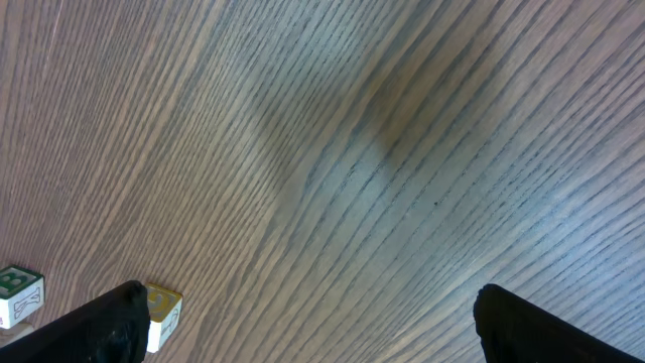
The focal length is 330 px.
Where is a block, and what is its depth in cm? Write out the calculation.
Location: (21, 281)
Edge pixels: (22, 268), (22, 319)
Span in the image = 319 − 268 = 51 px
True span ≈ 3.9 cm
Depth = focal length × true span ÷ span in the image = 330 × 3.9 ÷ 51 = 25.2 cm
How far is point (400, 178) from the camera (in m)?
0.192
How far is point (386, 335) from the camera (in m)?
0.233
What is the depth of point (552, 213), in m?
0.185
